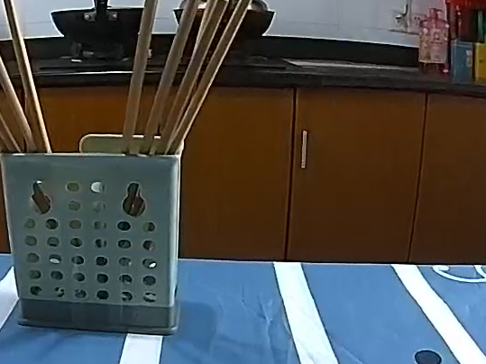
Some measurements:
### Along the viewing direction, how far away is the utensil holder at <90, 216> (inches)?
15.8 inches

### How wide should I open the fingers to get around the utensil holder at <90, 216> (inches)?
5.1 inches

